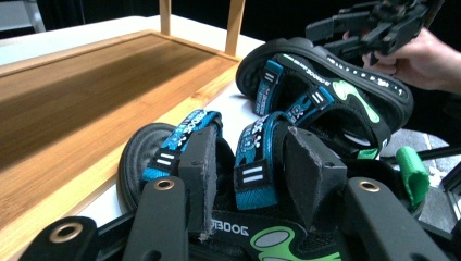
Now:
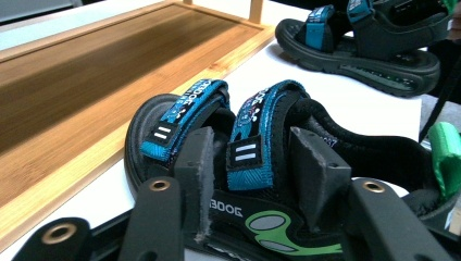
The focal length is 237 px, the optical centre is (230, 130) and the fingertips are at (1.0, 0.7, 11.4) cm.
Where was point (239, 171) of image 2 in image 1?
[248, 191]
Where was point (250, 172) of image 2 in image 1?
[258, 192]
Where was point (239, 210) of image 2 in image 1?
[245, 229]
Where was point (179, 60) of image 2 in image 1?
[161, 88]
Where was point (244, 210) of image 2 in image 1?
[250, 228]
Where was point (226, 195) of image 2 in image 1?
[233, 215]
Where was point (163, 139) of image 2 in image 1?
[167, 165]
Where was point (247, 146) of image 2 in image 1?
[254, 168]
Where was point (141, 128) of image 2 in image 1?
[135, 156]
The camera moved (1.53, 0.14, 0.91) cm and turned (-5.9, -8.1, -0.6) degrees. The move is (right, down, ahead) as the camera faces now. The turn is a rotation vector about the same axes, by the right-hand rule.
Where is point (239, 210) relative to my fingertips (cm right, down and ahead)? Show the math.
Match in image 1: (245, 229)
Lens distortion: small
With the camera's turn undone = (245, 229) rotated by (5.9, 8.1, 0.6) degrees = (277, 203)
Disparity in x = 277 - 239 = 38 px
Pixels from centre = 277 - 230 = 47 px
Depth = (focal length · move right - pixels from centre · move ahead) / disparity = (237 · 1.53 - 47 · 0.91) / 38 = (362.61 - 42.77) / 38 = 319.84 / 38 = 8.4 cm
Right of the camera = (x - centre x) · depth / focal length = (239 - 230) · 8.4 / 237 = 0.3 cm
Down from the camera = (y - centre y) · depth / focal length = (210 - 130) · 8.4 / 237 = 2.8 cm
From the fingertips = (right, down, depth) - fingertips = (0.3, 2.8, 8.4) - (1.0, 0.7, 11.4) = (-0.7, 2.1, -3.0) cm
Between the fingers? maybe
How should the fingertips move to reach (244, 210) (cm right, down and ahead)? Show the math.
Match in image 1: (250, 228)
Lens distortion: small
With the camera's turn undone = (250, 228) rotated by (5.9, 8.1, 0.6) degrees = (282, 203)
Disparity in x = 282 - 244 = 38 px
Pixels from centre = 282 - 230 = 52 px
Depth = (focal length · move right - pixels from centre · move ahead) / disparity = (237 · 1.53 - 52 · 0.91) / 38 = (362.61 - 47.32) / 38 = 315.29 / 38 = 8.3 cm
Right of the camera = (x - centre x) · depth / focal length = (244 - 230) · 8.3 / 237 = 0.5 cm
Down from the camera = (y - centre y) · depth / focal length = (210 - 130) · 8.3 / 237 = 2.8 cm
From the fingertips = (right, down, depth) - fingertips = (0.5, 2.8, 8.3) - (1.0, 0.7, 11.4) = (-0.5, 2.1, -3.1) cm
Between the fingers? maybe
